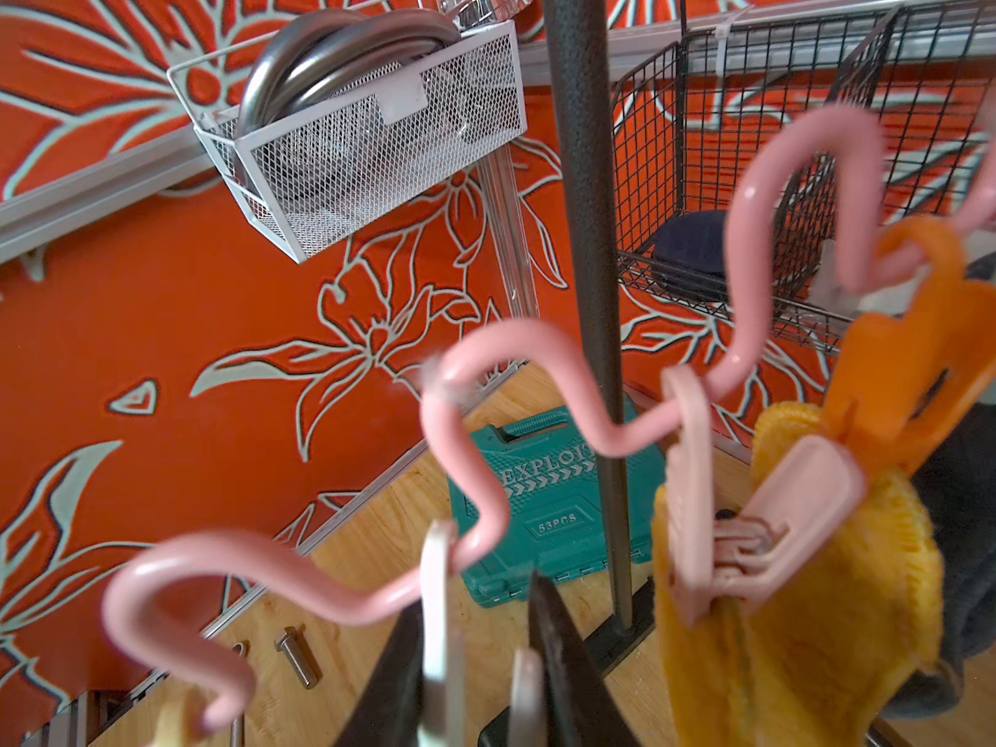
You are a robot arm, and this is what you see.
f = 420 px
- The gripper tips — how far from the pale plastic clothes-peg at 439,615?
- Looks like 2.1 cm.
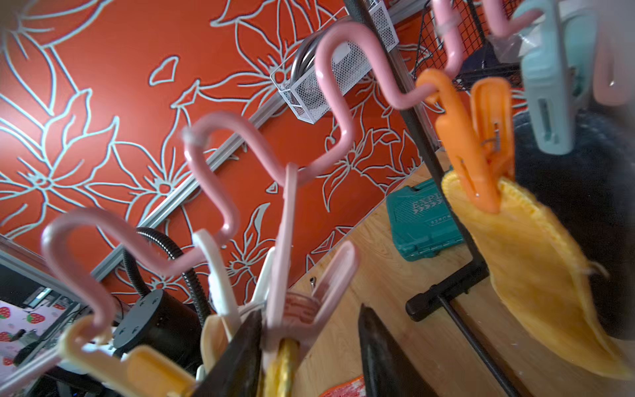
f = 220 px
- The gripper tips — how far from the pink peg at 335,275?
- Looks like 2.1 cm.
